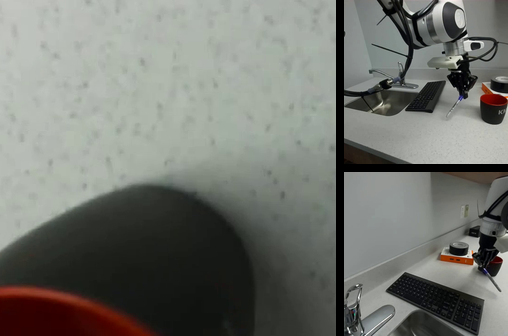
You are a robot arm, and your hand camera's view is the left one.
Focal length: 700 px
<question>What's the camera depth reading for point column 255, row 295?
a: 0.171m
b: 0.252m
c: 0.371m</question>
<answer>b</answer>
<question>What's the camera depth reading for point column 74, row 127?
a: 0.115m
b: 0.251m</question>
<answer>b</answer>
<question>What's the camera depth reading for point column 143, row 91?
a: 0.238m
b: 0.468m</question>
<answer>a</answer>
